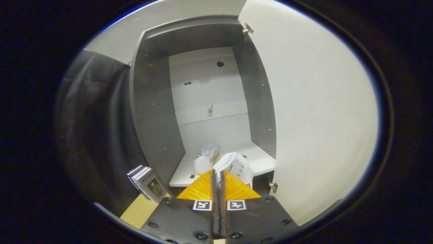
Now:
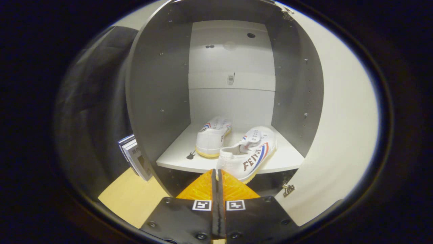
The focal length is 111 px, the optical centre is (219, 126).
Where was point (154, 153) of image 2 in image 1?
[166, 176]
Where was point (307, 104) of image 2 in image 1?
[269, 122]
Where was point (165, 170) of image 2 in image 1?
[175, 189]
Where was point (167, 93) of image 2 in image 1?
[164, 132]
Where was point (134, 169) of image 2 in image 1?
[145, 195]
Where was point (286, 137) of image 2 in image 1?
[263, 149]
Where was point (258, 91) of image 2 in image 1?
[234, 116]
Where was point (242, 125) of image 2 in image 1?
[227, 146]
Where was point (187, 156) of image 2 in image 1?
[190, 177]
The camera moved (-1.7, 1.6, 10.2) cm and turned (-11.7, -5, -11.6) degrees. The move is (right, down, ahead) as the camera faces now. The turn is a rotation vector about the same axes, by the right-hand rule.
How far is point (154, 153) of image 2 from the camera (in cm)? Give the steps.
Same point in image 1: (166, 176)
Lens distortion: too large to triangulate
Estimated depth ≈ 20.4 cm
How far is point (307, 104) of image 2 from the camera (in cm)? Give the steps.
Same point in image 1: (269, 122)
Lens distortion: too large to triangulate
Estimated depth ≈ 19.3 cm
